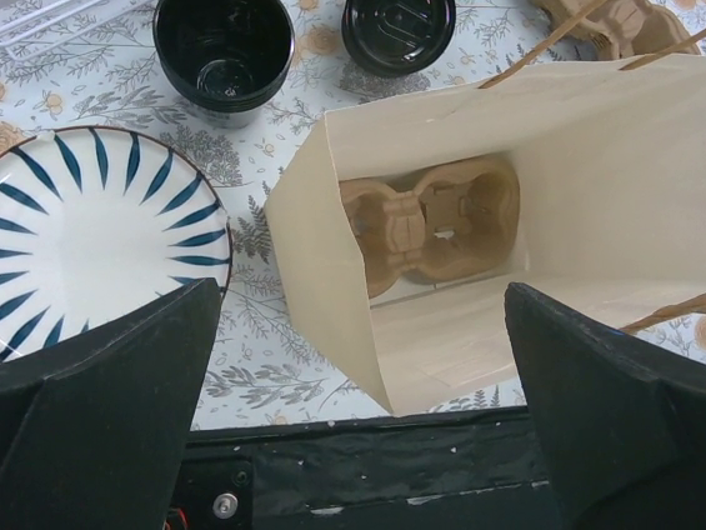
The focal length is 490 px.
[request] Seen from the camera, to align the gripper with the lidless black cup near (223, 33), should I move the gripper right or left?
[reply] Left.
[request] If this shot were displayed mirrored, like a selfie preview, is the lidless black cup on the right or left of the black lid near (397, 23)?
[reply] Right.
